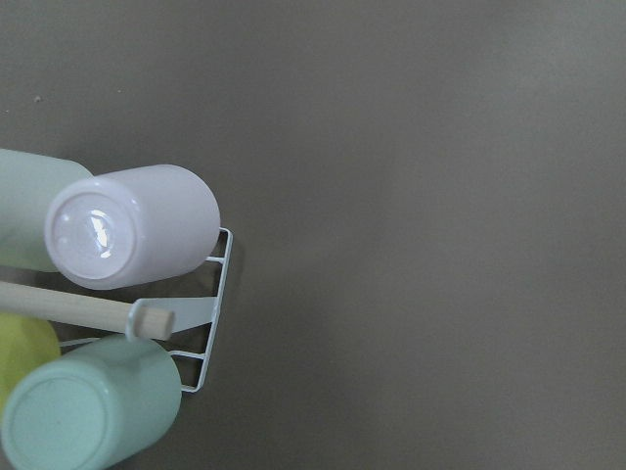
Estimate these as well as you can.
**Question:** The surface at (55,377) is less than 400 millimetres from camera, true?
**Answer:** Yes.

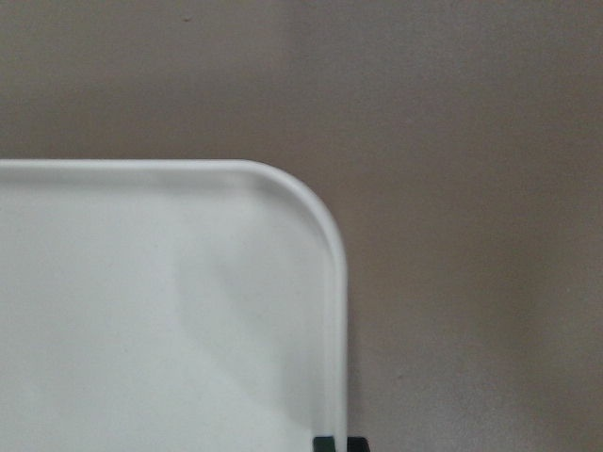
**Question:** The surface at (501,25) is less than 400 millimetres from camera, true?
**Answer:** Yes.

